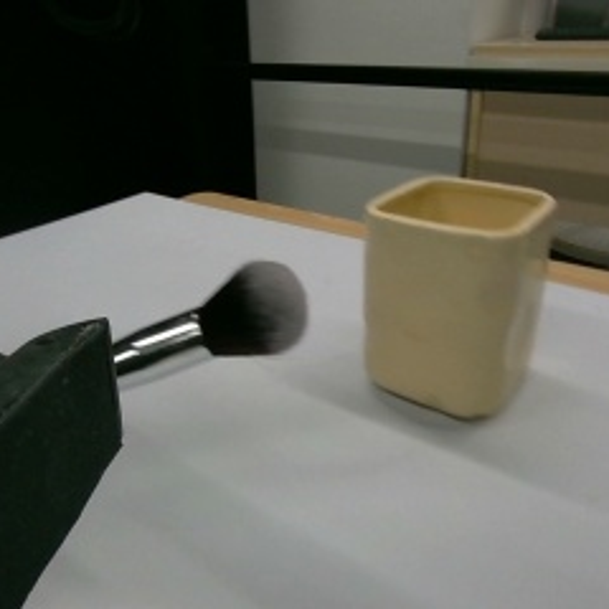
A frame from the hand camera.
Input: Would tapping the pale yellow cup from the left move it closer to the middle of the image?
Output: No.
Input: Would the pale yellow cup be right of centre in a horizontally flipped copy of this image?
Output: No.
